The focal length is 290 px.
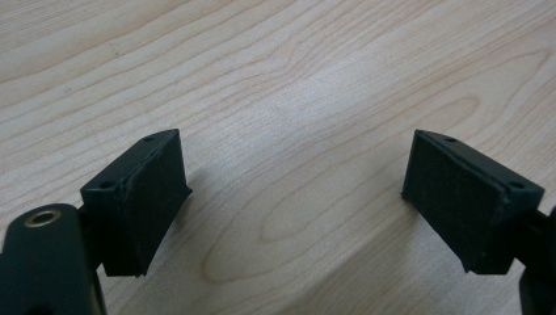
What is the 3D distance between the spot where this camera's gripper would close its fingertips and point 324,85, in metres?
0.034

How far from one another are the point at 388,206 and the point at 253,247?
0.050 meters

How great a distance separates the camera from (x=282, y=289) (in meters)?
0.091

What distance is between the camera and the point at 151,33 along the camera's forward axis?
0.441 ft

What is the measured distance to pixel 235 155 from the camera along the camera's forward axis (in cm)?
11.0

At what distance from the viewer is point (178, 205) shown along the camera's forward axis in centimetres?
9.3

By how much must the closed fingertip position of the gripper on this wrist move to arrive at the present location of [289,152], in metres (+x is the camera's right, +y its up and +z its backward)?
(0.000, -0.003, -0.003)

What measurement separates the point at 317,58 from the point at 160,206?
0.094 meters

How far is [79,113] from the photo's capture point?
0.116m

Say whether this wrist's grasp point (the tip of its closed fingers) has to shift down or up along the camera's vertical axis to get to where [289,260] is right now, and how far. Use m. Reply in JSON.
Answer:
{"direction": "down", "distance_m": 0.039}

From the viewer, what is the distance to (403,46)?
134 millimetres

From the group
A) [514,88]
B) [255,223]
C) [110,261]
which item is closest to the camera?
[110,261]

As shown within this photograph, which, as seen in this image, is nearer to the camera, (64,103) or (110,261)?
(110,261)

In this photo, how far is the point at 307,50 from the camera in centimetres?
13.1

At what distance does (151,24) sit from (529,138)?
6.87 inches

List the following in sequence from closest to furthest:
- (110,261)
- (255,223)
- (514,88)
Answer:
(110,261), (255,223), (514,88)

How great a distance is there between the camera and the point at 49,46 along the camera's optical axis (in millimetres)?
130

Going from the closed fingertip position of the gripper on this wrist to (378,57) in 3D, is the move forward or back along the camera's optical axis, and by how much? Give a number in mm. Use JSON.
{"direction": "forward", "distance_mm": 23}

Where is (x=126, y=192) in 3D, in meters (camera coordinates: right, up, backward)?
(-0.033, -0.008, -0.062)

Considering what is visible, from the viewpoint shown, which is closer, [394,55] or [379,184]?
[379,184]

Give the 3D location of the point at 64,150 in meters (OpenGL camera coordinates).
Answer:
(-0.083, 0.003, -0.110)

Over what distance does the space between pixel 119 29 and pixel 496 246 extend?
165 millimetres

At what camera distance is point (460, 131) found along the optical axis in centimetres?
11.6

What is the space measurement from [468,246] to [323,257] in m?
0.043

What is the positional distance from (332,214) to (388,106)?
0.053m

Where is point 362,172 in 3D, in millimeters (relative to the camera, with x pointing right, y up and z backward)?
(32, -6, -108)
